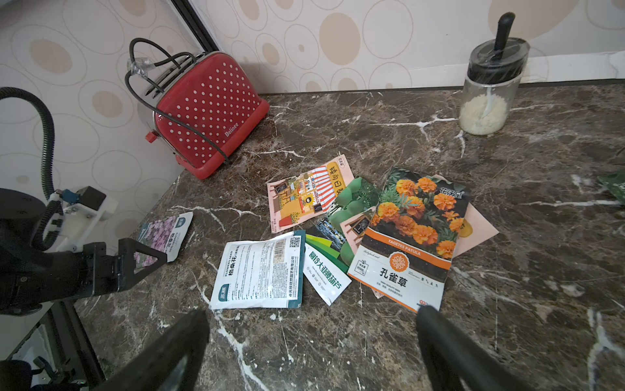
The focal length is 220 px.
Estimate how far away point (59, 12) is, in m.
0.460
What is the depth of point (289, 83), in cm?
68.1
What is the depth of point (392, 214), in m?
0.322
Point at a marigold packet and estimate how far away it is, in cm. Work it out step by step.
Pixel: (416, 237)
Opposite edges: (391, 298), (425, 176)
Span in the image = √((425 - 391)² + (298 - 176)²) = 127 px
Physical span ≈ 17.1 cm
Depth = focal length × physical span / span in the image = 220 × 17.1 / 127 = 29.6 cm
